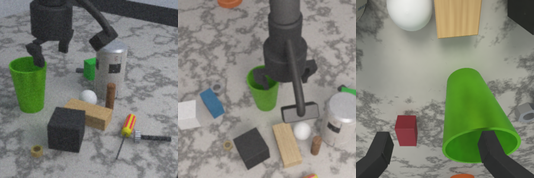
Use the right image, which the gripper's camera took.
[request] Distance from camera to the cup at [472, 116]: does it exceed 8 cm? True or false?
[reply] True.
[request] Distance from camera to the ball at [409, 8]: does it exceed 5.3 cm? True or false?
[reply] True.
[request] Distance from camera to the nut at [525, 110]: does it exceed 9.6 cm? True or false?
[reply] True.
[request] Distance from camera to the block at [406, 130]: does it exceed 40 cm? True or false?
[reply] False.
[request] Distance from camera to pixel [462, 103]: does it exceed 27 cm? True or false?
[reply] False.
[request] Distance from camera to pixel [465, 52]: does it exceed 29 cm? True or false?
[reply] False.
